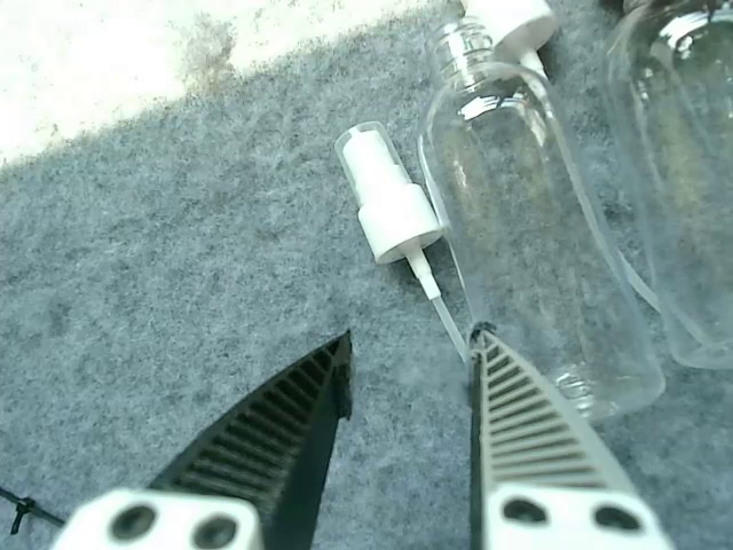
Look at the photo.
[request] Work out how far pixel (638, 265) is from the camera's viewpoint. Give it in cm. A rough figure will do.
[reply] ~15 cm
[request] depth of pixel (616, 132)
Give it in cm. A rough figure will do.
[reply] ~16 cm
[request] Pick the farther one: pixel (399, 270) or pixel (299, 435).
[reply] Pixel (399, 270)
